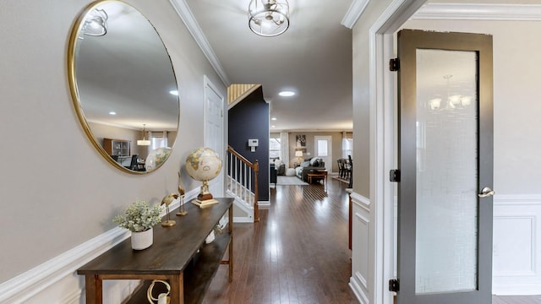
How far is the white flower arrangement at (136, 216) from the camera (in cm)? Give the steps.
Edges: (124, 228), (158, 203)
True size ≈ 19.1 cm
Size in the image = sqrt((158 - 124)^2 + (228 - 203)^2) = 42 px
Focal length ≈ 220 px
Depth = focal length * true size / size in the image = 220 * 19.1 / 42 = 100.0 cm
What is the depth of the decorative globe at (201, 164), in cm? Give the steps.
Edges: (185, 164), (222, 164)
True size ≈ 29.5 cm
Size in the image = 222 - 185 = 37 px
Depth = focal length * true size / size in the image = 220 * 29.5 / 37 = 175.4 cm
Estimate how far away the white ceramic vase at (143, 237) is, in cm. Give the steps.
Edges: (130, 239), (153, 239)
True size ≈ 10.2 cm
Size in the image = 153 - 130 = 23 px
Depth = focal length * true size / size in the image = 220 * 10.2 / 23 = 97.6 cm
